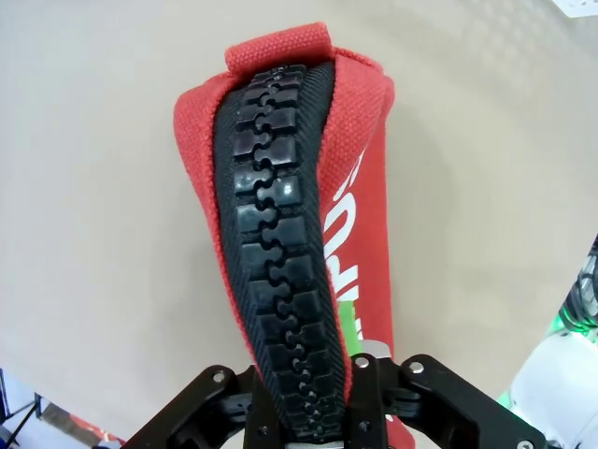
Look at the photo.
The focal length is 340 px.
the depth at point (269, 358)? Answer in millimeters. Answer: 68 mm.
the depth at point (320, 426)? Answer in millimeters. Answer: 74 mm.
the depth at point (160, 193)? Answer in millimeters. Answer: 165 mm.
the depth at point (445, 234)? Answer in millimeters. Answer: 183 mm.
